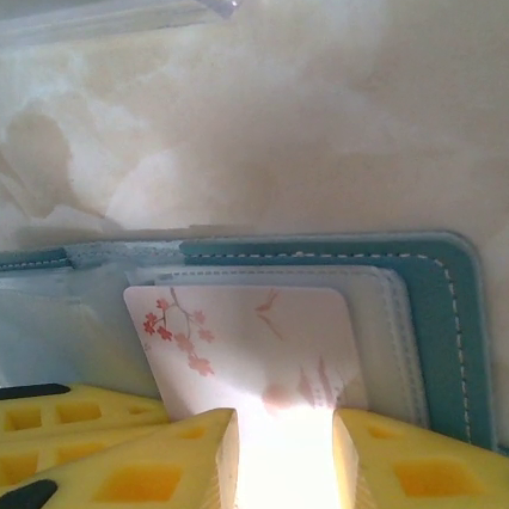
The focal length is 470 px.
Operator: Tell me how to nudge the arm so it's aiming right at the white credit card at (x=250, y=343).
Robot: Shift it 0.8 centimetres to the left and 1.5 centimetres up.
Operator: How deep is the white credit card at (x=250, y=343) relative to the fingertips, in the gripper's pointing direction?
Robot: Around 0.8 centimetres to go.
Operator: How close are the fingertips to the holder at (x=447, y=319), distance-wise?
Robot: Distance is 4.0 centimetres.
